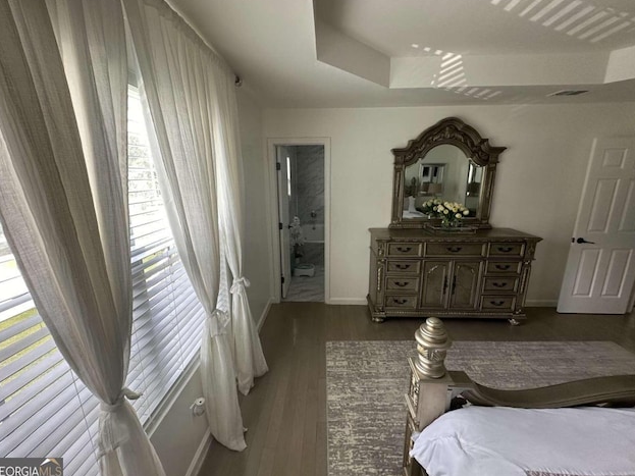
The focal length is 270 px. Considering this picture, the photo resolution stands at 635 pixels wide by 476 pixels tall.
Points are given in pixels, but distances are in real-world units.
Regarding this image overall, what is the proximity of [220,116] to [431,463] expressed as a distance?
2055mm

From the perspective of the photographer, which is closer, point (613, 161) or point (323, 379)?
point (323, 379)

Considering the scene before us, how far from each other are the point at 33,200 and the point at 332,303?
10.7 ft

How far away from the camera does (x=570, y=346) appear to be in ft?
8.79

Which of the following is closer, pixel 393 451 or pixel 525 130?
pixel 393 451

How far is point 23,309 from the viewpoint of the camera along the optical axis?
735 millimetres

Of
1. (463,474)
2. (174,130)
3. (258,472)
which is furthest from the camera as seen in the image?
(258,472)

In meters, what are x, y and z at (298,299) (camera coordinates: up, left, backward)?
(-0.86, 0.28, -3.75)

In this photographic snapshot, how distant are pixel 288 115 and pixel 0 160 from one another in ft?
9.53

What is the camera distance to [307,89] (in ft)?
7.88

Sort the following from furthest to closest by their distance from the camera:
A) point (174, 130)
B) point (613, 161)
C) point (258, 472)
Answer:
1. point (613, 161)
2. point (258, 472)
3. point (174, 130)

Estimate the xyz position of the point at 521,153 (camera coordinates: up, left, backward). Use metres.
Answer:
(0.99, -2.39, -3.12)

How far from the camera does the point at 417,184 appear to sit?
10.5ft

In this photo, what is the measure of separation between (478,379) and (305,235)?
3.86 m

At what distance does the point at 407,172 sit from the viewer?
3181 millimetres

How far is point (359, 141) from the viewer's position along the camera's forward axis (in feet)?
10.4

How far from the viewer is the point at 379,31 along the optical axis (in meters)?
1.88

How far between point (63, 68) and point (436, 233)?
10.1 feet

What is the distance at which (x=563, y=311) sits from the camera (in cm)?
330

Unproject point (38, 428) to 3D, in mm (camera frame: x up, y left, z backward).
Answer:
(-544, 798, -753)

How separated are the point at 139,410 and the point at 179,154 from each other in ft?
3.77

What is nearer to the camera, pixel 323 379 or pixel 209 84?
pixel 209 84

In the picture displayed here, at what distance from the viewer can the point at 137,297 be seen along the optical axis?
46.2 inches
